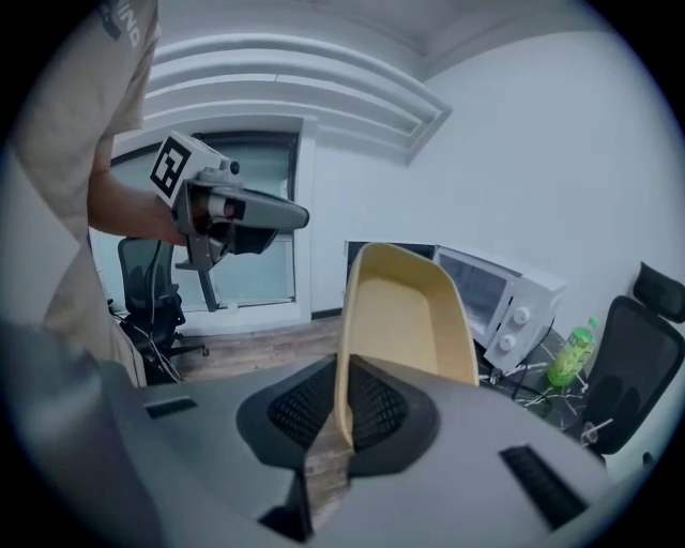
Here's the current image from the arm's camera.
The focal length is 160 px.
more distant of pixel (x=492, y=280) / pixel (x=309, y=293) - pixel (x=309, y=293)
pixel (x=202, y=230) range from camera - 0.15m
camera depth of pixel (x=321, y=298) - 1.53m
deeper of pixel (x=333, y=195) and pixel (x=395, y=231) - pixel (x=395, y=231)
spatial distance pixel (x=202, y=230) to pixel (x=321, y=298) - 1.41m
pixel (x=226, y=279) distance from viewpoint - 1.39m
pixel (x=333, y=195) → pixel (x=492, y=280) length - 1.21m
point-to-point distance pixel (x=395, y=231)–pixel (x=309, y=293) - 1.04m
